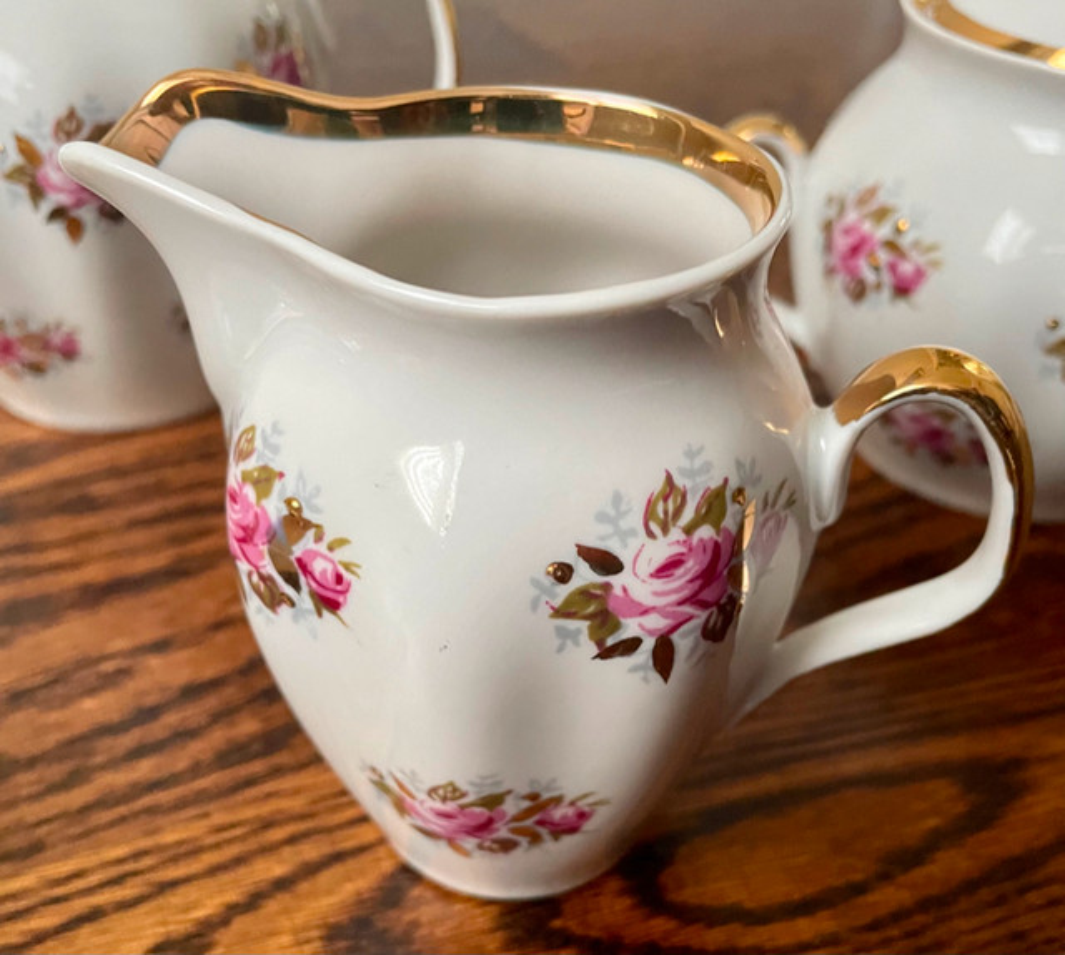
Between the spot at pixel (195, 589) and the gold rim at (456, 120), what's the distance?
8.8 centimetres

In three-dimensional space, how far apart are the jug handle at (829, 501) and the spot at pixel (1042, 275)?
6.1 centimetres

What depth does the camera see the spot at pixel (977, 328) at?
25.2 centimetres

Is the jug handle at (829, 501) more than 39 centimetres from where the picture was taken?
no

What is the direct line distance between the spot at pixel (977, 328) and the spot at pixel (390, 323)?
10.3 centimetres

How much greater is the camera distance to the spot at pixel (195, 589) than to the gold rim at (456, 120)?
4.4 centimetres

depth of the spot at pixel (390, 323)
18.7 centimetres

